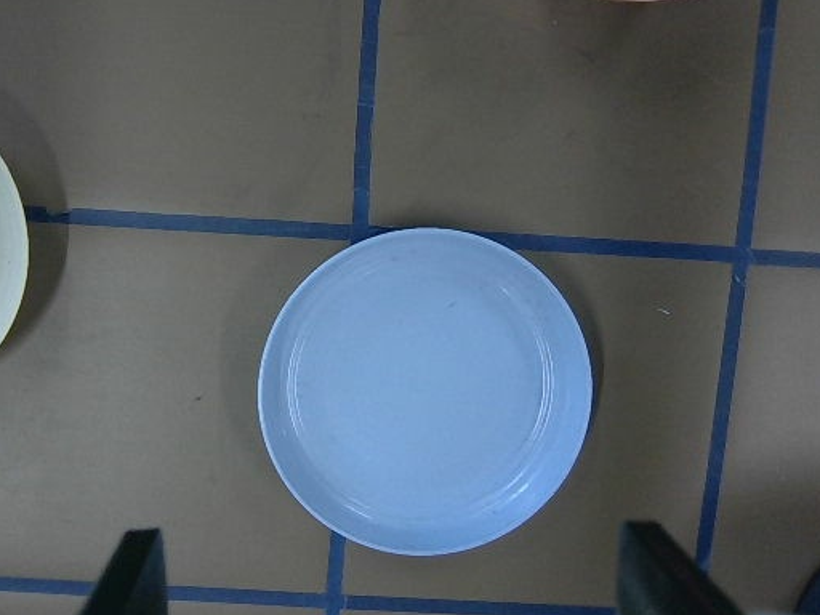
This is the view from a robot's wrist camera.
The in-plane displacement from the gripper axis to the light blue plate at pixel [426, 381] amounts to 47 millimeters right and 38 millimeters down.
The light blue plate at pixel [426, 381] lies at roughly 467 millimeters from the camera.
